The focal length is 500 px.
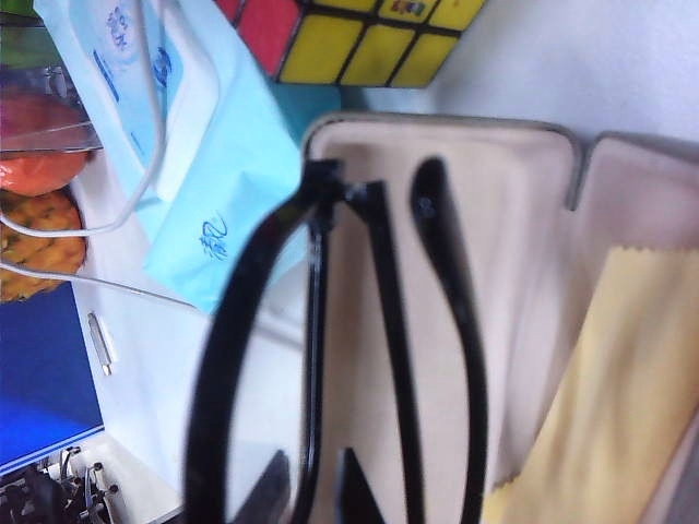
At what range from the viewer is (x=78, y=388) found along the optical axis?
508 millimetres

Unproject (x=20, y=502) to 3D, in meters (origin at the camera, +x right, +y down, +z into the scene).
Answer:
(-2.581, 1.863, 3.795)

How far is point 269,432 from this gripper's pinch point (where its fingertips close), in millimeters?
186

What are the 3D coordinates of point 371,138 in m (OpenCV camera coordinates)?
(0.003, -0.026, 0.106)

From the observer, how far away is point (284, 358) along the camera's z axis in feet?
0.79

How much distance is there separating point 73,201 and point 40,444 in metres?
0.24

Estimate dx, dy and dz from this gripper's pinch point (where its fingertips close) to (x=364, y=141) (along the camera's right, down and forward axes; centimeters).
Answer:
(1.1, -6.3, 1.1)

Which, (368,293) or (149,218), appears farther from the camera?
(149,218)

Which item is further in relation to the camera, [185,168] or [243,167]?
[185,168]

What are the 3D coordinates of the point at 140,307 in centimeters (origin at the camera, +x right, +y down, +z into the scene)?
(-16.2, 3.5, 37.4)

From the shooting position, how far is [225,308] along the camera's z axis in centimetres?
7.1

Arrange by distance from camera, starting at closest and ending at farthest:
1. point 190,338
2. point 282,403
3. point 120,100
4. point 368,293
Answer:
point 368,293, point 120,100, point 282,403, point 190,338

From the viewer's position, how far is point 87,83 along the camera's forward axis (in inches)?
9.01

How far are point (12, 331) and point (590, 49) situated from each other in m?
0.53

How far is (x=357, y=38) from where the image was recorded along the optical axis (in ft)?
0.37

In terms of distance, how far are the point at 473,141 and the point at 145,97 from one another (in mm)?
134

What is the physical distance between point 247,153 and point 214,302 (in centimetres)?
8.8

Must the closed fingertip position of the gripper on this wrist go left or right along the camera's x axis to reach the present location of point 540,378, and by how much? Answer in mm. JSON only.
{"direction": "right", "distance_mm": 59}

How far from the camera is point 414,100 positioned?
0.15 metres

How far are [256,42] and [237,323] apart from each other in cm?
7.0

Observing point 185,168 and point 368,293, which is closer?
point 368,293

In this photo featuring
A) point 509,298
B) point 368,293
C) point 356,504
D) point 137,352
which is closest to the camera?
point 356,504

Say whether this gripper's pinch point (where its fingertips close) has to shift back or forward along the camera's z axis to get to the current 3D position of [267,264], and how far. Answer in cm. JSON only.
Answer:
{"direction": "back", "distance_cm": 2.1}

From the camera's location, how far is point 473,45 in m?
0.13

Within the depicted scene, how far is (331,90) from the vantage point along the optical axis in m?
0.16

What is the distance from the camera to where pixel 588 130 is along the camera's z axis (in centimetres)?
11.8

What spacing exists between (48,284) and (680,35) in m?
0.47
